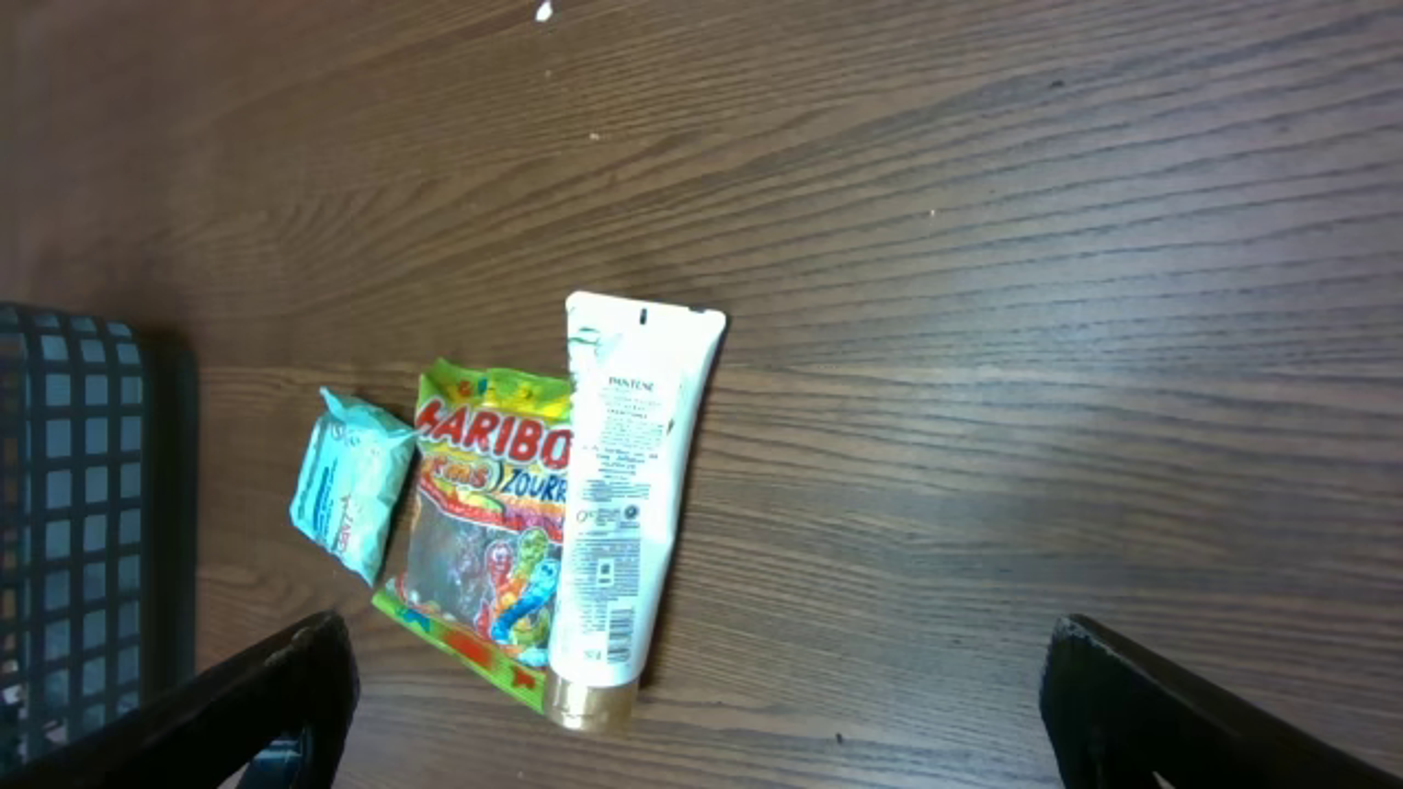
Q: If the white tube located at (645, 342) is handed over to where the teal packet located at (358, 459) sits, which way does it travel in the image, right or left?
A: Left
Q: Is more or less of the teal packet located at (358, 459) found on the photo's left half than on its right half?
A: More
